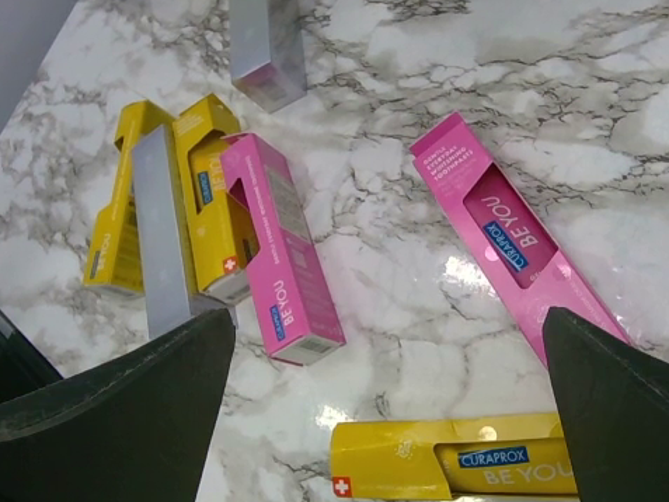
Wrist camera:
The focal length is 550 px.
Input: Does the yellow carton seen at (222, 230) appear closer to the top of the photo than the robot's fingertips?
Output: yes
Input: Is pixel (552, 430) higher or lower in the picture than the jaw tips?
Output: lower
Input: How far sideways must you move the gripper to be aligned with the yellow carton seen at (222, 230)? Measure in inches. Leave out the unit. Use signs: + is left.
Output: +4.5
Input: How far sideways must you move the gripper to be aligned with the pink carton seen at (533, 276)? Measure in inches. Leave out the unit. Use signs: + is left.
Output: -2.6
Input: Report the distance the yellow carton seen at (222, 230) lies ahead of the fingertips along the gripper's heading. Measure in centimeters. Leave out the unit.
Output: 16.3
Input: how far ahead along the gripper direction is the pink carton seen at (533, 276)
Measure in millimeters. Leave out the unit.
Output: 77
